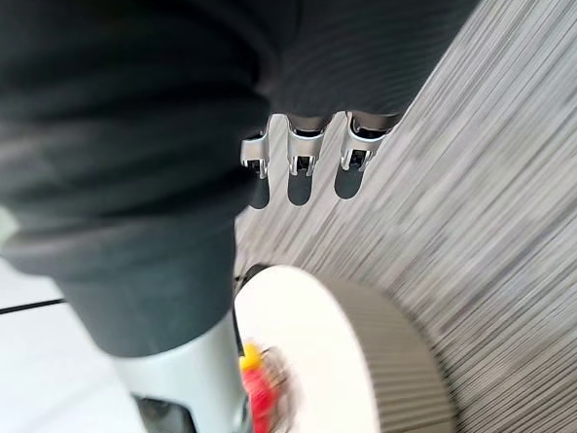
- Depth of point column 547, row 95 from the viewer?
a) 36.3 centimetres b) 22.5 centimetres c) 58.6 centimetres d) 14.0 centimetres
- c
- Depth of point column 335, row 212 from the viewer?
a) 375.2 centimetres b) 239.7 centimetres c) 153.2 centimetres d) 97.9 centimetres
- d
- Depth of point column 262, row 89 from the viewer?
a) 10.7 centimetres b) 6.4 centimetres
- b
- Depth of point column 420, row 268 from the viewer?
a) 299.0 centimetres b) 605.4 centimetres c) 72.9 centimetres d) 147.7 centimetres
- c
